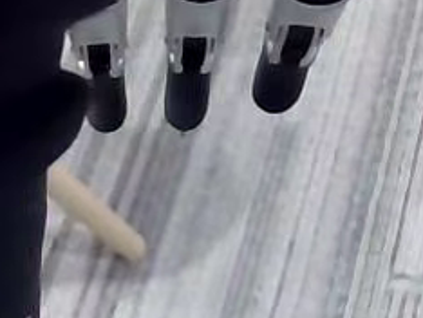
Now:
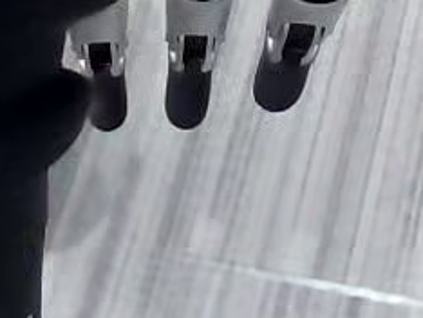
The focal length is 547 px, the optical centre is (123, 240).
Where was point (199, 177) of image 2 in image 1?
[408, 146]
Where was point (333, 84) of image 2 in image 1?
out of view
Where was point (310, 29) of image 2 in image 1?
on the gripper
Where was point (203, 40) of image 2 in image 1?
on the gripper
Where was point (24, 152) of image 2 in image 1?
on the gripper
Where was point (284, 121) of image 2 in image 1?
out of view
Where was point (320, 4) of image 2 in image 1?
on the gripper
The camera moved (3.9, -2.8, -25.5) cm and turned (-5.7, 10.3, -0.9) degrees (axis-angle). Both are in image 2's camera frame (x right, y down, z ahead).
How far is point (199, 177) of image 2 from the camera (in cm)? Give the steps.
In image 1: (408, 146)
Lens distortion: small
With the camera's turn undone = (408, 146) rotated by (5.7, -10.3, 0.9) degrees = (299, 101)
Parallax in x = 299 - 199 = 100 px
Pixels from centre = 299 - 123 = 176 px
Depth = (focal length * move right - pixels from centre * move ahead) / parallax = (547 * 3.9 - 176 * (-25.5)) / 100 = (2133.3 - (-4488)) / 100 = 6621.3 / 100 = 66.2 cm
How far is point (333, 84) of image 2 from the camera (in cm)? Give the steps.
In image 1: out of view, so can't triangulate
Depth by eye ~ 64.3 cm
